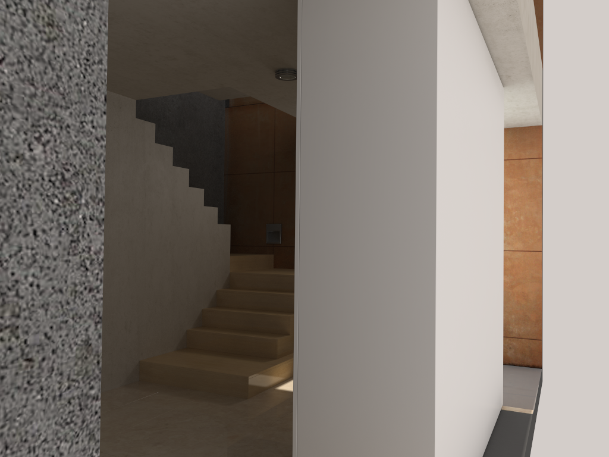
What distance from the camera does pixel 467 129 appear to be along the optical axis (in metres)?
2.61

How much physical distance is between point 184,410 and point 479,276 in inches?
92.9

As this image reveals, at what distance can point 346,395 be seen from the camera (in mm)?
2135

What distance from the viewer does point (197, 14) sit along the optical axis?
2.88 meters

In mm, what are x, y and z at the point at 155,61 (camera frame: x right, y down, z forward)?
(-1032, -1156, 3654)

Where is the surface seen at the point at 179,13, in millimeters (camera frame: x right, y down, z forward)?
(-682, -1168, 2874)

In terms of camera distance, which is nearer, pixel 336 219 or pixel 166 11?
pixel 336 219

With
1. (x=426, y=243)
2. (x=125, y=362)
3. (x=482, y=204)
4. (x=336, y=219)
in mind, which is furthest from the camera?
(x=125, y=362)

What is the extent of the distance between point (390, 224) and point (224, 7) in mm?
1554

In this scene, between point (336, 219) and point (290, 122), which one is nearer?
point (336, 219)

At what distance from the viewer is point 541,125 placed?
5.50 meters

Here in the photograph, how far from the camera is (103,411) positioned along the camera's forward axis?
3871 millimetres

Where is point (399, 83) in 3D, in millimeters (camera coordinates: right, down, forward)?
(374, -570, 2067)

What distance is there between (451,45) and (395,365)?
1.35 meters

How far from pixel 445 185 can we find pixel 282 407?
2524 mm

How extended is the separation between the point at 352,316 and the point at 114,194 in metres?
3.01

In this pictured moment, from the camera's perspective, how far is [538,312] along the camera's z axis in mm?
5477

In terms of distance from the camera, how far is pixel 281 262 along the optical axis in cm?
684

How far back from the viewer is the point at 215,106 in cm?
709

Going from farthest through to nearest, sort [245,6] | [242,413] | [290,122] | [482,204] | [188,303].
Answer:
[290,122]
[188,303]
[242,413]
[482,204]
[245,6]

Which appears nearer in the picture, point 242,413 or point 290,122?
point 242,413

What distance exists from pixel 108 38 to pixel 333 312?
227 cm

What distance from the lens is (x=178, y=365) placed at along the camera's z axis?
4.55 meters
